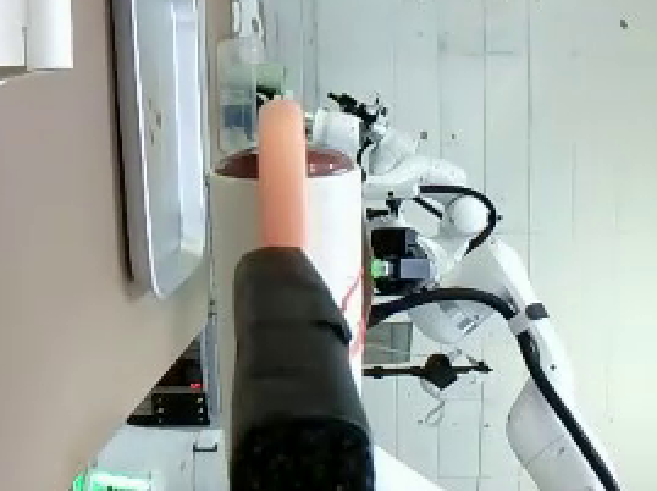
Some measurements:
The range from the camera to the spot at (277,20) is 3863 millimetres.
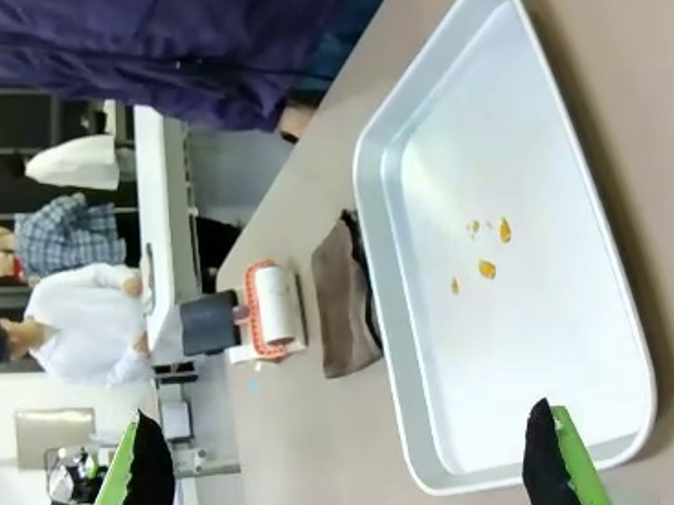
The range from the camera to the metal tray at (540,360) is 464 millimetres.
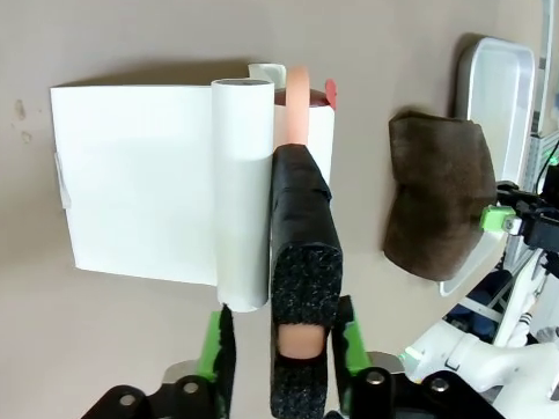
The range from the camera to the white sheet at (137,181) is 193 millimetres.
